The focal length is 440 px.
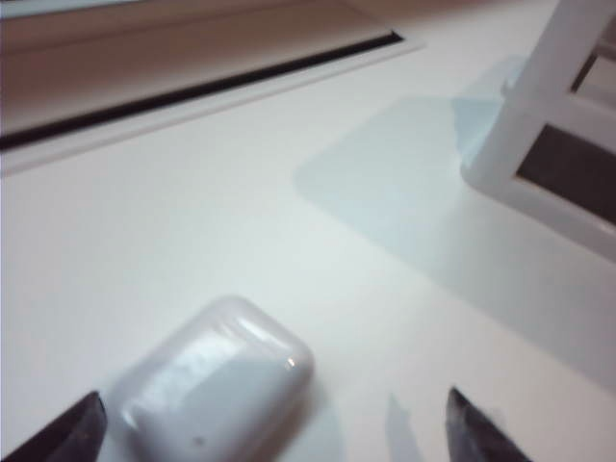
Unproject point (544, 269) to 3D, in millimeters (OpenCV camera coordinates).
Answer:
(108, 18, 208)

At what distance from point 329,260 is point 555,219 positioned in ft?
0.402

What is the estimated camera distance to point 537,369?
16.9 centimetres

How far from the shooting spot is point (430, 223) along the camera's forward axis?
21.7 cm

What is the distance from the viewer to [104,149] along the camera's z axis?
8.44 inches

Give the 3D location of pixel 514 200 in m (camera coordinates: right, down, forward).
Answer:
(0.106, -0.017, 0.234)

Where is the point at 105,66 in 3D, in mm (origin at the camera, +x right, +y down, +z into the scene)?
(-127, -100, 265)

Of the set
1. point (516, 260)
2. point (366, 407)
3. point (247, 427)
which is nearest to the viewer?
point (247, 427)

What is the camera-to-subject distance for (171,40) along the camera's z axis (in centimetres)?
30.1

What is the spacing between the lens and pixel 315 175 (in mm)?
228

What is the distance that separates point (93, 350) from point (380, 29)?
0.340m

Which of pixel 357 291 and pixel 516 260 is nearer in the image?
pixel 357 291

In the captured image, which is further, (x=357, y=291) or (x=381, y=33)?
(x=381, y=33)

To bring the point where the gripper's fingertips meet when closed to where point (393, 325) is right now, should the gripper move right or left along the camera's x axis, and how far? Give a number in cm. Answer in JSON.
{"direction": "right", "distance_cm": 3.9}

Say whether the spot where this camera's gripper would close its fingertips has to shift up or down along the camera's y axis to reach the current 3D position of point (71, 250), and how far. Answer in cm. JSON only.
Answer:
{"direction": "up", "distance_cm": 3.1}

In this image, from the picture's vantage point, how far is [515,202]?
0.233 m

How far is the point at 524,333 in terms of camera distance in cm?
18.0

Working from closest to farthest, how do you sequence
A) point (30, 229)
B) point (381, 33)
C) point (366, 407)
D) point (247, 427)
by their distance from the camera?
point (247, 427) → point (366, 407) → point (30, 229) → point (381, 33)

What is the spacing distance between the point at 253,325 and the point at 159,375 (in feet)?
0.101

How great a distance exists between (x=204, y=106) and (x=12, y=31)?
0.140 metres

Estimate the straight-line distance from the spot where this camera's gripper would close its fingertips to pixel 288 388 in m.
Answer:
0.036

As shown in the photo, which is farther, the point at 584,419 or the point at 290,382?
the point at 584,419

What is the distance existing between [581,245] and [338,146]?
136mm

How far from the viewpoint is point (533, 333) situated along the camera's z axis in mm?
181

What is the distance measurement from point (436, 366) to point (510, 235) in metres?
0.093

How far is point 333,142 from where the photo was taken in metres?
0.251

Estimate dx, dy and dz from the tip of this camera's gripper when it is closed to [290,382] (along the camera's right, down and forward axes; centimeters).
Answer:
(0.2, 0.7, 3.6)
